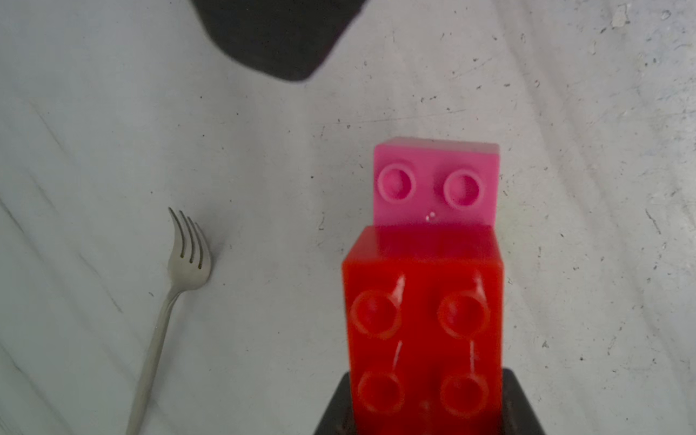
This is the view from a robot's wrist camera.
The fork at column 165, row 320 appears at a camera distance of 0.253 m.
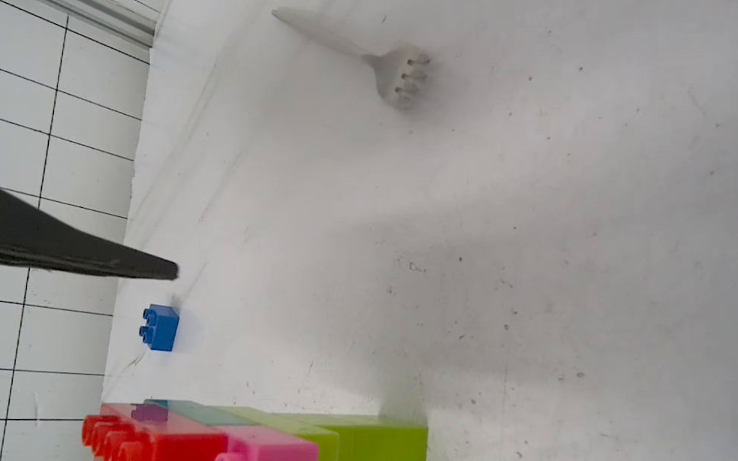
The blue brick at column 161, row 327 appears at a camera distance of 0.436 m.
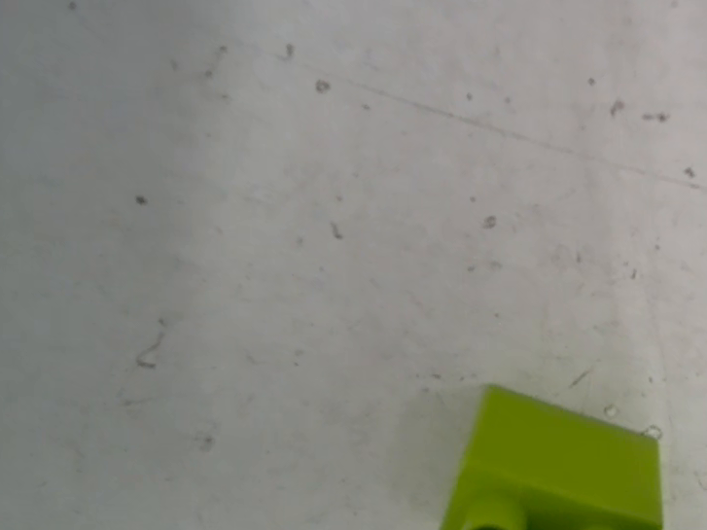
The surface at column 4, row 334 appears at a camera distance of 0.127 m.
